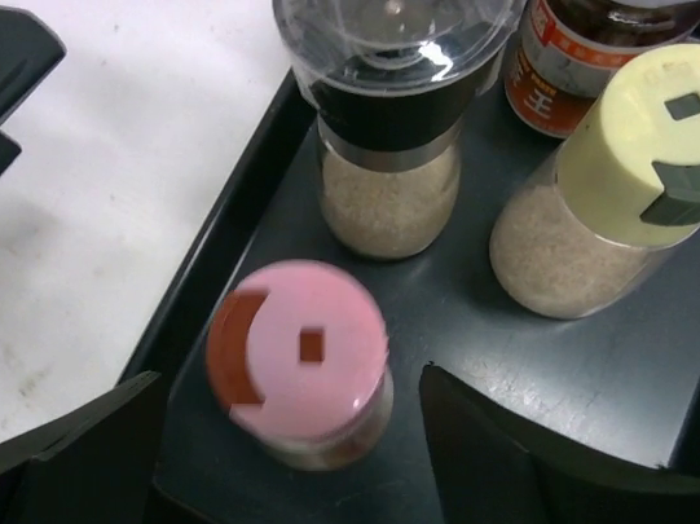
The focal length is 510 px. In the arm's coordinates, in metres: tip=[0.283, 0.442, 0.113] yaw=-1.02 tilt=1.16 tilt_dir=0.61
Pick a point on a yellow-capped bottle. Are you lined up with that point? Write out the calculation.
Yellow-capped bottle: pixel (598, 207)
Spot straight below the gripper: (291, 381)
Offset right in the picture ≈ 0.093 m
Offset up in the picture ≈ 0.048 m
Picture right, in the arm's axes = (cos(yaw), sin(yaw)) = (cos(-1.02), sin(-1.02)) = (0.523, -0.852)
Picture up, in the arm's axes = (-sin(yaw), cos(yaw)) = (0.852, 0.523)
Move = offset right * picture right + offset up * picture up = 0.093 * (0.523, -0.852) + 0.048 * (0.852, 0.523) = (0.090, -0.054) m
New position = tip + move = (0.283, 0.442) + (0.090, -0.054) = (0.373, 0.388) m
Distance to move = sqrt(0.090^2 + (-0.054)^2) = 0.105 m
Lined up (within 0.02 m)? 0.105 >= 0.02, so no
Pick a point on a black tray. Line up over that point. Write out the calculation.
Black tray: pixel (462, 324)
Spot straight below the gripper: (291, 381)
Offset right in the picture ≈ 0.065 m
Offset up in the picture ≈ 0.037 m
Picture right, in the arm's axes = (cos(yaw), sin(yaw)) = (cos(-1.02), sin(-1.02)) = (0.523, -0.852)
Picture up, in the arm's axes = (-sin(yaw), cos(yaw)) = (0.852, 0.523)
Move = offset right * picture right + offset up * picture up = 0.065 * (0.523, -0.852) + 0.037 * (0.852, 0.523) = (0.066, -0.036) m
New position = tip + move = (0.283, 0.442) + (0.066, -0.036) = (0.349, 0.406) m
Distance to move = sqrt(0.066^2 + (-0.036)^2) = 0.075 m
Lined up before the move (within 0.02 m)? 0.075 >= 0.02, so no
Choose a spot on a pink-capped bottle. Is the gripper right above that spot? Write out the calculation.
Pink-capped bottle: pixel (300, 356)
Spot straight below the gripper: (291, 381)
Offset right in the picture ≈ 0.007 m
Offset up in the picture ≈ 0.003 m
Picture right, in the arm's axes = (cos(yaw), sin(yaw)) = (cos(-1.02), sin(-1.02)) = (0.523, -0.852)
Picture up, in the arm's axes = (-sin(yaw), cos(yaw)) = (0.852, 0.523)
Move = offset right * picture right + offset up * picture up = 0.007 * (0.523, -0.852) + 0.003 * (0.852, 0.523) = (0.006, -0.004) m
New position = tip + move = (0.283, 0.442) + (0.006, -0.004) = (0.289, 0.438) m
Distance to move = sqrt(0.006^2 + (-0.004)^2) = 0.007 m
Lined up (within 0.02 m)? 0.007 < 0.02, so yes
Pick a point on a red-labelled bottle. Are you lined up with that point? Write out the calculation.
Red-labelled bottle: pixel (572, 65)
Spot straight below the gripper: (291, 381)
Offset right in the picture ≈ 0.108 m
Offset up in the picture ≈ 0.125 m
Picture right, in the arm's axes = (cos(yaw), sin(yaw)) = (cos(-1.02), sin(-1.02)) = (0.523, -0.852)
Picture up, in the arm's axes = (-sin(yaw), cos(yaw)) = (0.852, 0.523)
Move = offset right * picture right + offset up * picture up = 0.108 * (0.523, -0.852) + 0.125 * (0.852, 0.523) = (0.163, -0.027) m
New position = tip + move = (0.283, 0.442) + (0.163, -0.027) = (0.446, 0.415) m
Distance to move = sqrt(0.163^2 + (-0.027)^2) = 0.165 m
Lined up (within 0.02 m)? 0.165 >= 0.02, so no
